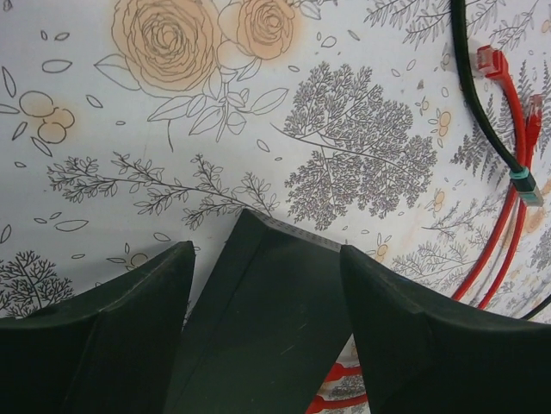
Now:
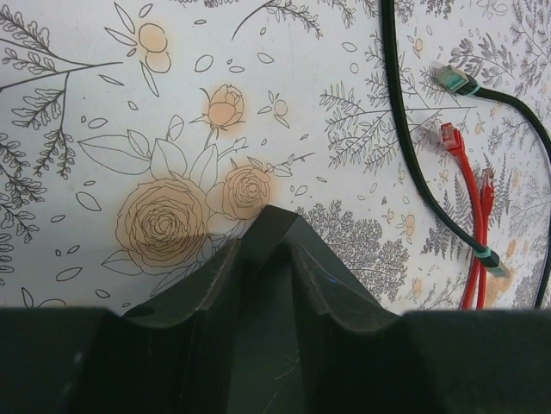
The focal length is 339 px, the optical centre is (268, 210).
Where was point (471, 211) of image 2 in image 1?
[514, 132]
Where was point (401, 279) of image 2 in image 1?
[424, 184]
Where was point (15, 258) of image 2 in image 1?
out of view
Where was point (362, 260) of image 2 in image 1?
[386, 150]
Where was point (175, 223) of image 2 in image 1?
[181, 39]
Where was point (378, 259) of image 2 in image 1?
[403, 153]
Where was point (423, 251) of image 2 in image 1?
[453, 160]
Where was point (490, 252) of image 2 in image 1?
[527, 173]
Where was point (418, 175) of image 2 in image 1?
[465, 65]
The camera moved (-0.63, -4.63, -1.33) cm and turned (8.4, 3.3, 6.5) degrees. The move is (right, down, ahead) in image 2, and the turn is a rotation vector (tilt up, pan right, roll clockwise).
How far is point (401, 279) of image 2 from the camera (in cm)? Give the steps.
Match in image 1: (424, 184)
Lens distortion: small
Corrected for the turn = (424, 184) rotated by (-8.4, -3.3, -6.5) degrees = (399, 218)
Parallax in y = 218 - 279 = -61 px
Pixels from centre = 218 - 210 = 8 px
Depth = (focal length · move down - pixels from centre · move ahead) / parallax = (339 · (-4.63) - 8 · (-1.33)) / (-61) = (-1569.57 - (-10.64)) / (-61) = -1558.93 / (-61) = 25.6 cm
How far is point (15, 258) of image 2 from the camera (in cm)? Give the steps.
Match in image 1: out of view, so can't triangulate
Depth ≈ 11.4 cm
